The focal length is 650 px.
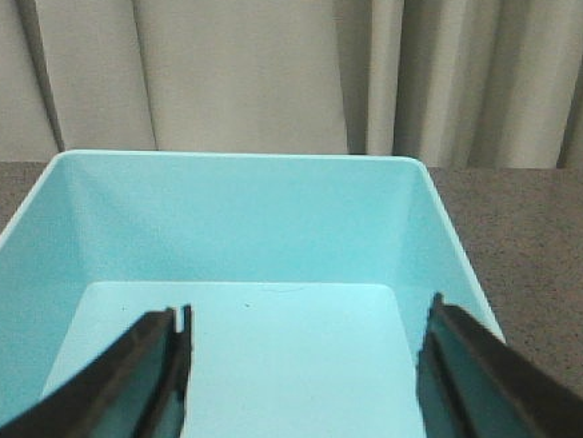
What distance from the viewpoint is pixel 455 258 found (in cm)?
34.4

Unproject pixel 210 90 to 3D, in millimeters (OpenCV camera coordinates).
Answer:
(-78, -123, 621)

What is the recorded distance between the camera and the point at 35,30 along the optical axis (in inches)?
22.84

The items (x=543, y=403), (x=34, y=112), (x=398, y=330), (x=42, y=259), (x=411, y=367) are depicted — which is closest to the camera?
(x=543, y=403)

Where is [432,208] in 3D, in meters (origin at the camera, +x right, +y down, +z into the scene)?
(0.085, -0.006, 0.391)

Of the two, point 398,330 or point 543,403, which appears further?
point 398,330

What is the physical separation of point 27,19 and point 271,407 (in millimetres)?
408

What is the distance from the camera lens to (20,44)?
0.578 metres

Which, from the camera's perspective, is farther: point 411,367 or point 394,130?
point 394,130

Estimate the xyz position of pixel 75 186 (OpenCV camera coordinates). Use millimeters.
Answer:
(-142, -22, 434)

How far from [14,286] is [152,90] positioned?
0.321m

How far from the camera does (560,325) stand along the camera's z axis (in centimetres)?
45.8

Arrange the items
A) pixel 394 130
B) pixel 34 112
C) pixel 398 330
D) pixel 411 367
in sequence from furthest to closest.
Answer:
pixel 394 130, pixel 34 112, pixel 398 330, pixel 411 367

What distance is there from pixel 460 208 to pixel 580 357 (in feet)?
0.632

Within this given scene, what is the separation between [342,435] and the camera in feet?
1.201

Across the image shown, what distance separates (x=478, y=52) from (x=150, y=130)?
0.327 m

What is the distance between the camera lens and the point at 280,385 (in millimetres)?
397

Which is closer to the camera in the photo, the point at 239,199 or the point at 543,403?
the point at 543,403

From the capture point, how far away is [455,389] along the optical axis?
10.3 cm

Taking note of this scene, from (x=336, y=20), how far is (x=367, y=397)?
35.3cm

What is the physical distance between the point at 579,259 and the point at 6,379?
42.5cm

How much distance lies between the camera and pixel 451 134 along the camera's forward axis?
65.9 cm

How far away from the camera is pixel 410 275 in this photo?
43.4 cm
